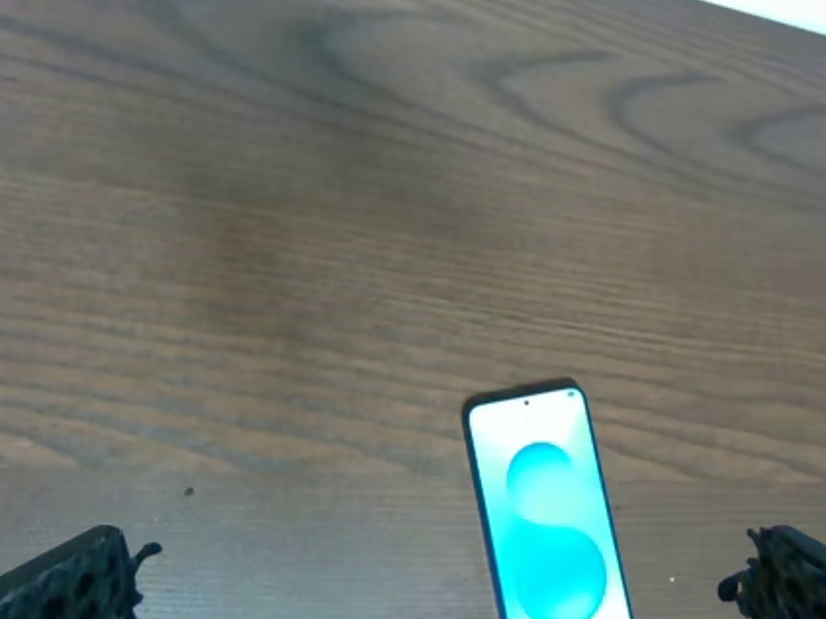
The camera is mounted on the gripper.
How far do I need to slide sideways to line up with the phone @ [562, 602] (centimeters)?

Right: 6.9 cm

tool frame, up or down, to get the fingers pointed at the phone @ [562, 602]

Down

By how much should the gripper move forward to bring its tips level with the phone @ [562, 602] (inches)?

6.9 in

